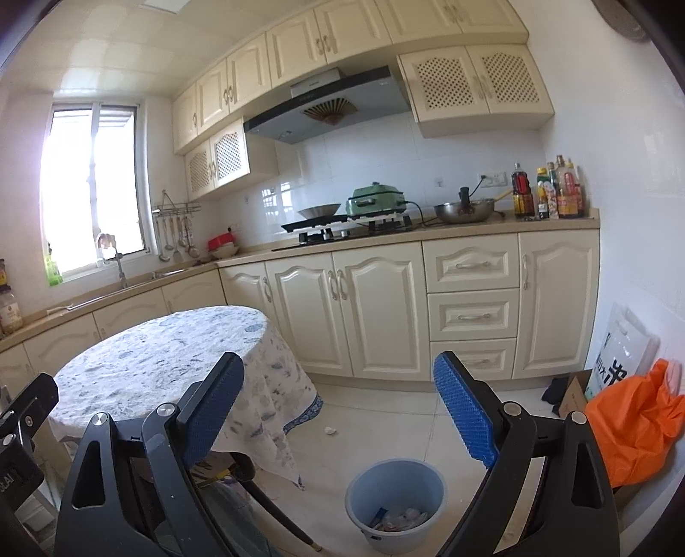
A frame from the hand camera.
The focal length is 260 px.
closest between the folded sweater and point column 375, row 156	folded sweater not visible
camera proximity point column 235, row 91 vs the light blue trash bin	the light blue trash bin
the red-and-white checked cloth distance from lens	not in this picture
